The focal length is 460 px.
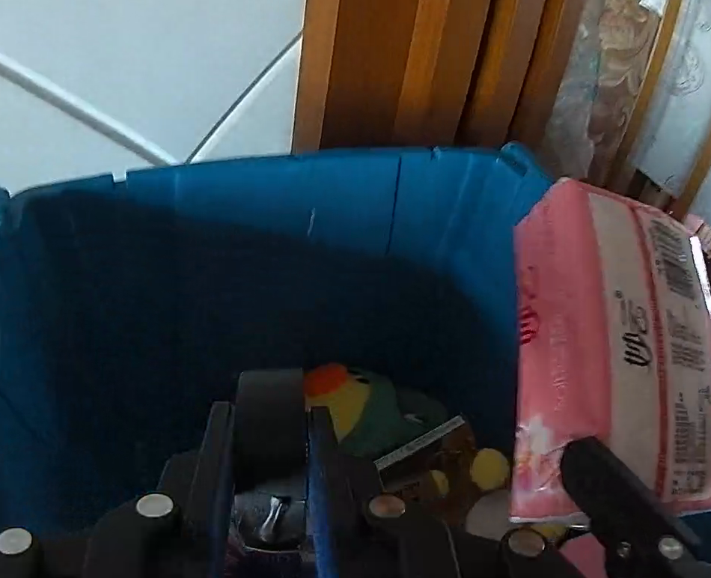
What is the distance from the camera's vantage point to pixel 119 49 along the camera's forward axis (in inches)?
15.07

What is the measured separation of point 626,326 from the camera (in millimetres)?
124

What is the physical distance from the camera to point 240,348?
0.378 meters

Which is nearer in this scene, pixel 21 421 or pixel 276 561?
pixel 21 421

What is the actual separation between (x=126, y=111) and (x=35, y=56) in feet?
0.415

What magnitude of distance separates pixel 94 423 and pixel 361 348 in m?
0.253

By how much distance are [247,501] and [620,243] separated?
5.44 inches

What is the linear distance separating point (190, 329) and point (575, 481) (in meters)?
0.302

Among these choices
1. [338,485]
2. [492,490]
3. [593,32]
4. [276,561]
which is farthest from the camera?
[593,32]

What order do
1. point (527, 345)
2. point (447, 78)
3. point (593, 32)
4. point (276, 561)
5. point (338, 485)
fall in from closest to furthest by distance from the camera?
point (338, 485)
point (527, 345)
point (276, 561)
point (447, 78)
point (593, 32)

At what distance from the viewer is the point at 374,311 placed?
1.379 feet

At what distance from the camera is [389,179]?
0.336m

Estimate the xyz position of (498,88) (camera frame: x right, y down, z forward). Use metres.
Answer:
(0.214, -0.281, 0.594)

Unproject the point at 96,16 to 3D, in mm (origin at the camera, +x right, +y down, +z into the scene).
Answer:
(-240, -276, 344)

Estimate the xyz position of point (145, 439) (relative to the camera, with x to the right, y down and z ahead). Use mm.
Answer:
(-206, 152, 409)

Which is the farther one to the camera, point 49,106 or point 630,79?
point 630,79

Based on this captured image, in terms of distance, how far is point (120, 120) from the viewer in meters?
0.439

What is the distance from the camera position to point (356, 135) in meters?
0.539

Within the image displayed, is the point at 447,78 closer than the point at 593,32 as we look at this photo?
Yes

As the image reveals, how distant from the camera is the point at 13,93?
333 mm

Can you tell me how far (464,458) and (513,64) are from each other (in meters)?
0.531

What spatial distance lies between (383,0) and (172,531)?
507mm

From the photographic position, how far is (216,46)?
1.492 feet
